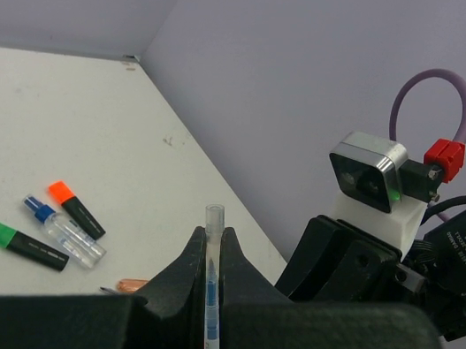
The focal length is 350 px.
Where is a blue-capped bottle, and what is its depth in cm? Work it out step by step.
Position in the image: (60, 228)
Opposite edges: (25, 198), (98, 260)
Size in pixels = √((98 - 25)² + (260 - 198)²) = 96 px
Real size ≈ 12.9 cm
Depth = focal length · real size / size in pixels = 350 · 12.9 / 96 = 47.0 cm
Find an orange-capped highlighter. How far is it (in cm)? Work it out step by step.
Position in the image: (62, 193)
Opposite edges: (53, 184), (100, 236)
Size in pixels = √((100 - 53)² + (236 - 184)²) = 70 px
Real size ≈ 10.5 cm
Depth = focal length · real size / size in pixels = 350 · 10.5 / 70 = 52.5 cm
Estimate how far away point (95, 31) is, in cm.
77.7
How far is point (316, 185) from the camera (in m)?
0.77
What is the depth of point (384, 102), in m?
0.67
